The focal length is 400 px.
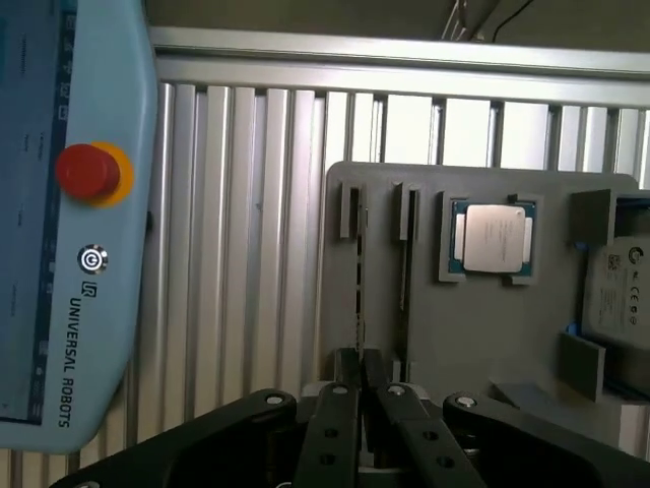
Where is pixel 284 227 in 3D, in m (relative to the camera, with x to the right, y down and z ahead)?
(-0.027, -0.015, 0.274)

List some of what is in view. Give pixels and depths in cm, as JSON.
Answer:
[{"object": "grey moulded holder", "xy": [427, 337], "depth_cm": 26.7}, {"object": "ribbed aluminium table", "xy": [255, 255], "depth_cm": 27.5}]

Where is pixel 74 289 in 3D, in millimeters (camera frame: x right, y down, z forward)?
(-147, 24, 234)

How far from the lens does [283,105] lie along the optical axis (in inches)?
10.60

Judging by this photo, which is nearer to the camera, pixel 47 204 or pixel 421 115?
pixel 47 204

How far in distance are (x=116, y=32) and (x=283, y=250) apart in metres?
0.161

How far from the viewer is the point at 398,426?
88 millimetres

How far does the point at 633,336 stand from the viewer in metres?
0.220

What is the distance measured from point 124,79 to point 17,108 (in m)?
0.067

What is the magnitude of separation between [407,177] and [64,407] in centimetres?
25.6

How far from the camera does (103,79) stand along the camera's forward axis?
0.226m

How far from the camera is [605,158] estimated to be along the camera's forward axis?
0.899 feet

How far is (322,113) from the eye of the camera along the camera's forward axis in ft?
0.894

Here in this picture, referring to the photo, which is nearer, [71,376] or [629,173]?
[71,376]

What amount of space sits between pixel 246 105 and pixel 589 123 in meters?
0.234

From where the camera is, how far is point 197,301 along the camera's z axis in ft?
0.904

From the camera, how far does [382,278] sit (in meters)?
0.265
